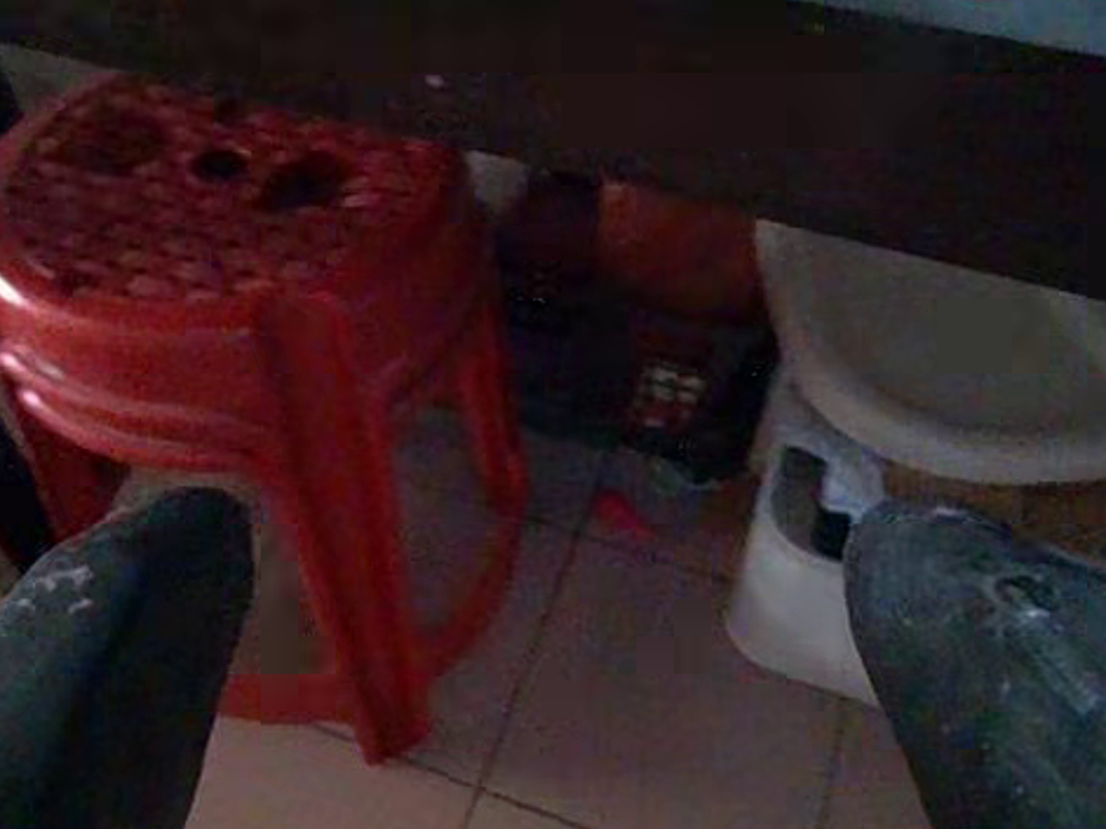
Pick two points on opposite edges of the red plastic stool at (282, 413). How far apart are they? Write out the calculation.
Physical span ≈ 36.0 cm
Opposite edges: (29, 451), (503, 381)
Apparent span = √((503 - 29)² + (451 - 381)²) = 479 px
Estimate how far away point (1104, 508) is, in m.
0.638
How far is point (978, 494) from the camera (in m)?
0.642
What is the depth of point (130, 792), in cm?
7.1
